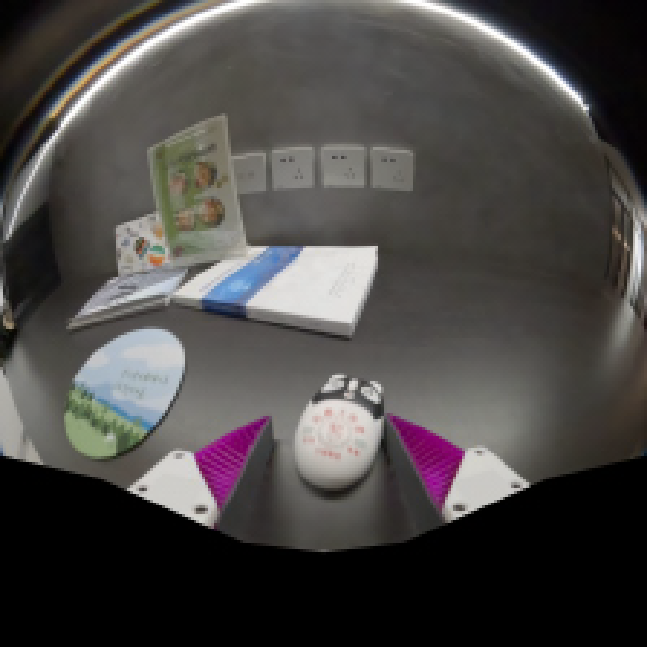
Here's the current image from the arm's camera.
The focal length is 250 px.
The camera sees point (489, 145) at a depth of 35.6 cm.
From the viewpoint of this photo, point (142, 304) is 36.4 cm away.
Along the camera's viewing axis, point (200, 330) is 32.1 cm out.
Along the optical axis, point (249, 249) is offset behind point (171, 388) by 27.9 cm.
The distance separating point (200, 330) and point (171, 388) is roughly 11.1 cm.
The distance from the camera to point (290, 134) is 40.8 cm.
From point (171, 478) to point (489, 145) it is 69.3 cm.
